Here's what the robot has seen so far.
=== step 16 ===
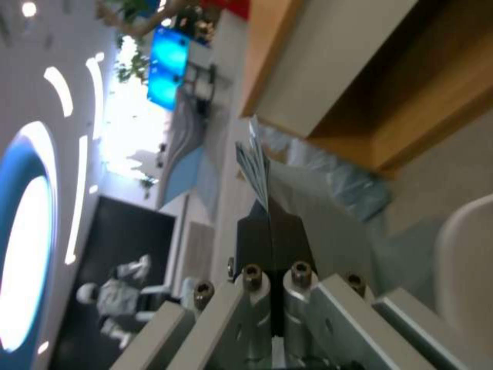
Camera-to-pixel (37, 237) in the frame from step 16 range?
3.73m
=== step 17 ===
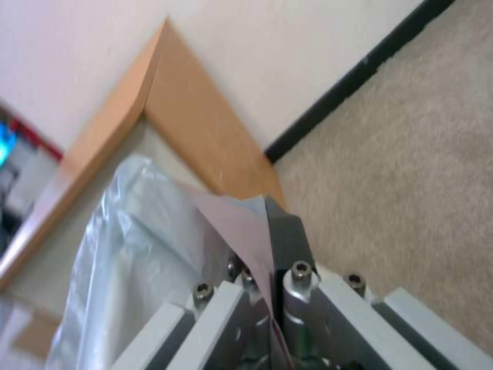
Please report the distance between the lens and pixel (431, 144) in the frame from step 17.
0.55m
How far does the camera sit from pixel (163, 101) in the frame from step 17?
0.36m
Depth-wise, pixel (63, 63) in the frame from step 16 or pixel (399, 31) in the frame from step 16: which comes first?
pixel (399, 31) in the frame from step 16
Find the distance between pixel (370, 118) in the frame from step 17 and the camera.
0.68m
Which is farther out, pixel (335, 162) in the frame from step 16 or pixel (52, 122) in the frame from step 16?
pixel (52, 122) in the frame from step 16
